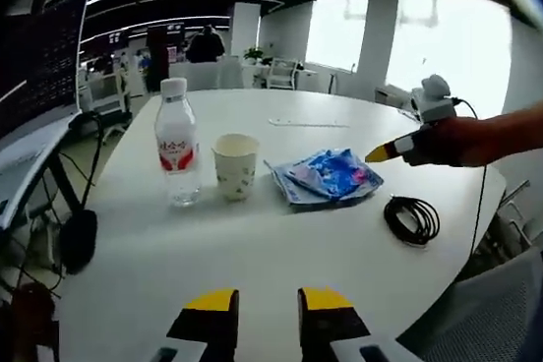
Someone told to hand over the left one of the blue plastic packet at x=331, y=173 and the paper cup, as seen in this photo, gives the blue plastic packet at x=331, y=173. Was that wrong?
yes
A cursor meant for the paper cup was placed on the blue plastic packet at x=331, y=173 by mistake. Which direction, as seen in this photo, corrects it: right or left?
left
